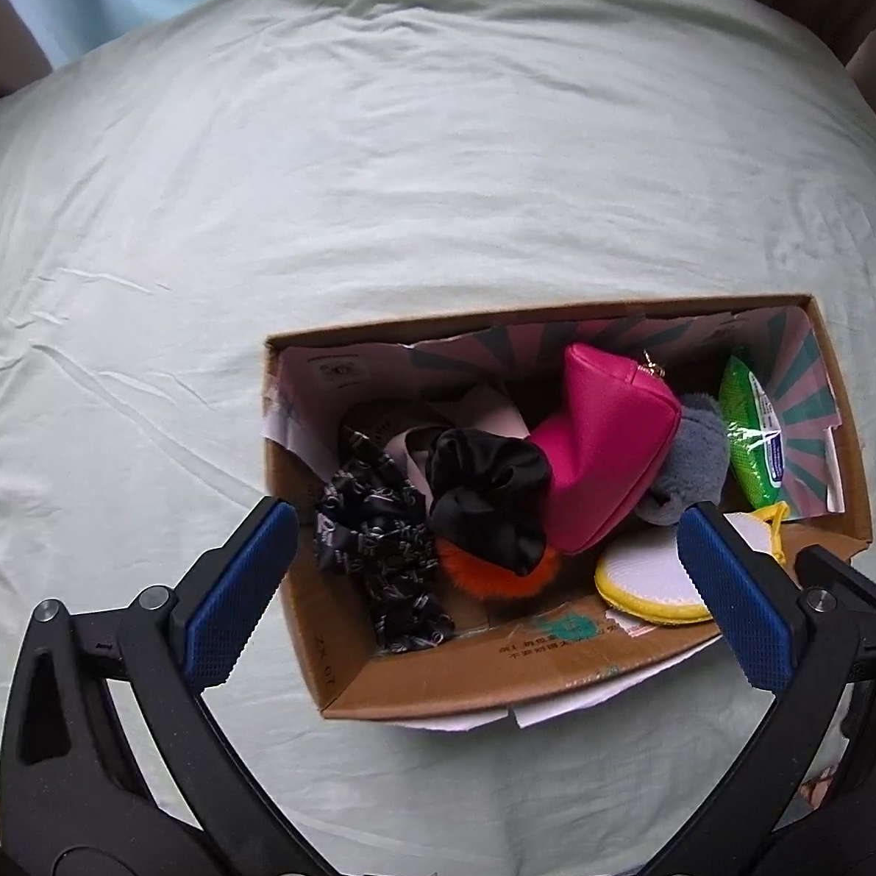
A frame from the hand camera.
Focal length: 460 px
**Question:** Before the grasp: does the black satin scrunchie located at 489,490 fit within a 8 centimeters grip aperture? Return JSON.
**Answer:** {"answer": true}

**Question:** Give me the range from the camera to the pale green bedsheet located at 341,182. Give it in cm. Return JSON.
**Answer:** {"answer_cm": 32.0}

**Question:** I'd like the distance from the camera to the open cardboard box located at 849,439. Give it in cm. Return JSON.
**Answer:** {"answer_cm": 20.9}

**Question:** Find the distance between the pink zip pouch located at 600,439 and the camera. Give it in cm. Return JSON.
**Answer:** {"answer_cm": 19.7}

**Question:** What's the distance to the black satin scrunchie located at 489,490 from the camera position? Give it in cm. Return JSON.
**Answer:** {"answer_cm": 19.4}

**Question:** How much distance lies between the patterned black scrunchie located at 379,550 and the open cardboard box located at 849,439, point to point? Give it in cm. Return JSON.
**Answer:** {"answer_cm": 27.2}

